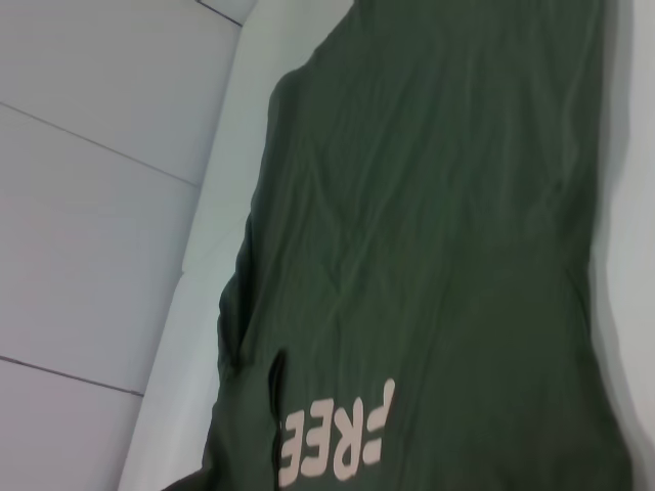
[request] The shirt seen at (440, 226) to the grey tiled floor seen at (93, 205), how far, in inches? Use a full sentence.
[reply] The grey tiled floor seen at (93, 205) lies at a distance from the shirt seen at (440, 226) of about 31.3 inches.
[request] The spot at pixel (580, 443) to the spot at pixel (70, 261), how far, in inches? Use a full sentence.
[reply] The spot at pixel (70, 261) lies at a distance from the spot at pixel (580, 443) of about 35.4 inches.
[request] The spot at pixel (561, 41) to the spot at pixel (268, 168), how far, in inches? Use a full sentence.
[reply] The spot at pixel (268, 168) lies at a distance from the spot at pixel (561, 41) of about 17.6 inches.
